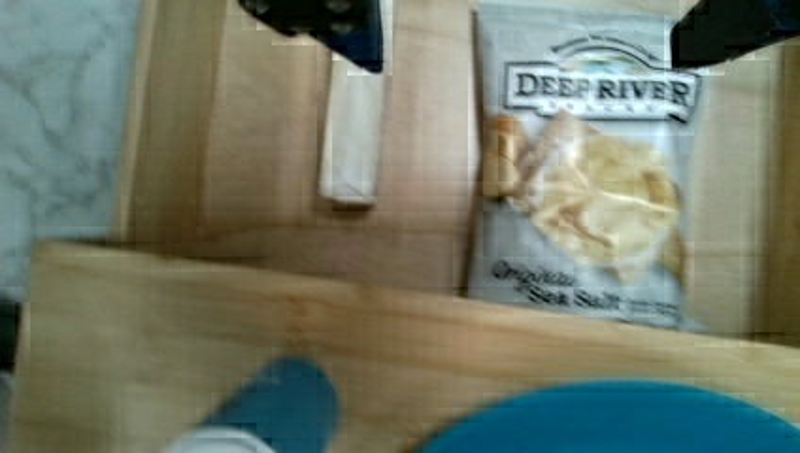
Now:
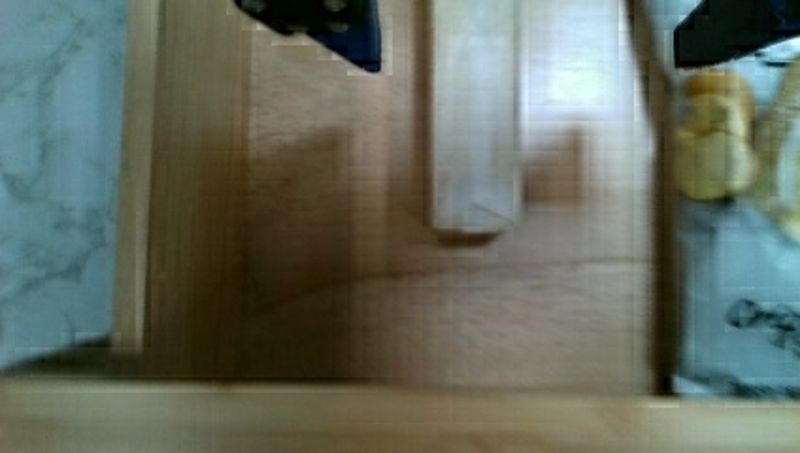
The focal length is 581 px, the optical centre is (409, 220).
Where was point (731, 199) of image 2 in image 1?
[502, 198]
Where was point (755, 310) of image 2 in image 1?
[508, 268]
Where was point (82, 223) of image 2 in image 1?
[95, 169]
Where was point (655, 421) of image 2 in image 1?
[385, 299]
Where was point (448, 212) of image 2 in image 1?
[328, 186]
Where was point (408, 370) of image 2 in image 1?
hidden
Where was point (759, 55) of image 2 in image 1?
[535, 108]
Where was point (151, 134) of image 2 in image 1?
[143, 119]
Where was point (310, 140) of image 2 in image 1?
[253, 130]
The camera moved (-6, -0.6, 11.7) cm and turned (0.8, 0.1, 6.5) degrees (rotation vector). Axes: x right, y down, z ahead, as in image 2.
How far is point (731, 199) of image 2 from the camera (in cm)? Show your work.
Same point in image 1: (502, 198)
Lens distortion: small
Corrected for the turn = (502, 198) rotated by (-0.8, -0.1, -6.5) degrees = (498, 196)
Disparity in x = 498 - 731 = -233 px
Pixels from centre = 498 - 409 = 89 px
Depth = (focal length * move right - pixels from centre * move ahead) / disparity = (581 * (-6) - 89 * 11.7) / (-233) = (-3486 - 1041.3) / (-233) = -4527.3 / (-233) = 19.4 cm
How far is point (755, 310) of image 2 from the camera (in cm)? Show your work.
Same point in image 1: (508, 268)
Lens distortion: small
Corrected for the turn = (508, 268) rotated by (-0.8, -0.1, -6.5) degrees = (512, 265)
Disparity in x = 512 - 755 = -243 px
Pixels from centre = 512 - 409 = 103 px
Depth = (focal length * move right - pixels from centre * move ahead) / disparity = (581 * (-6) - 103 * 11.7) / (-243) = (-3486 - 1205.1) / (-243) = -4691.1 / (-243) = 19.3 cm
